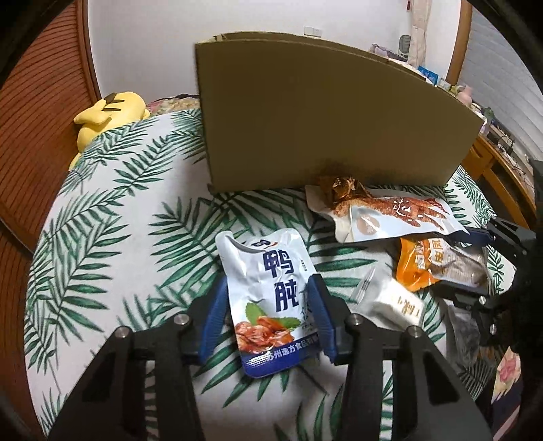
Give me the depth of the silver-blue snack pouch at x=272, y=299.
a. 104 millimetres b. 58 millimetres
a

The leaf-print tablecloth at x=112, y=244 is less than 300 millimetres from camera, true?
a. No b. Yes
b

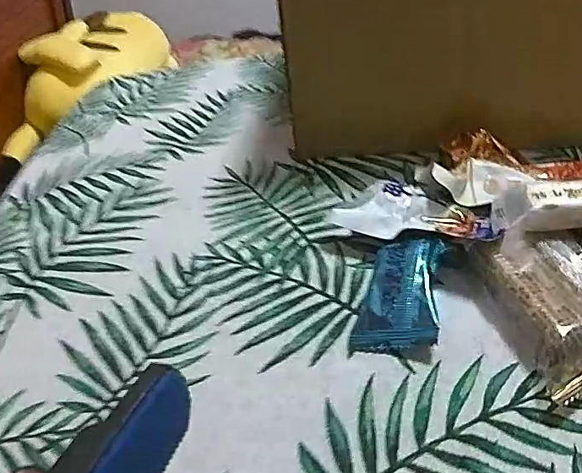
Give me the depth of the palm-leaf cloth at x=258, y=470.
a. 676 millimetres b. 172 millimetres c. 87 millimetres d. 341 millimetres
b

The yellow plush toy at x=88, y=55 is less than 2000 millimetres from camera, true?
a. Yes b. No
a

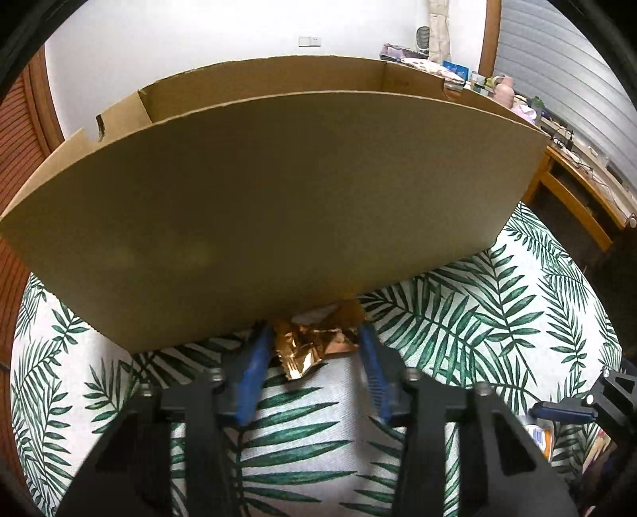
Give me the depth of the big brown cardboard box at x=279, y=207.
a. 76 millimetres b. 150 millimetres c. 295 millimetres d. 582 millimetres
a

The crumpled copper-gold foil snack wrapper at x=315, y=344 is less than 200 millimetres from camera, true?
a. Yes b. No
a

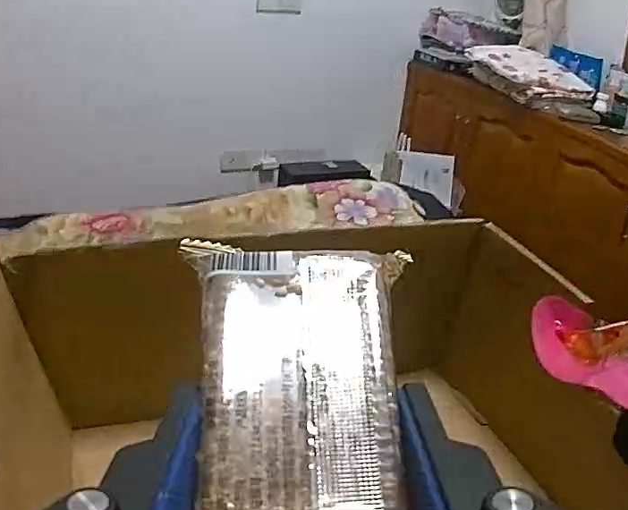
Give me the depth of the shiny cracker pack at x=297, y=414.
a. 109 millimetres b. 72 millimetres c. 166 millimetres d. 47 millimetres
a

The open cardboard box at x=96, y=316 is less than 400 millimetres from camera, true?
a. No b. Yes
b

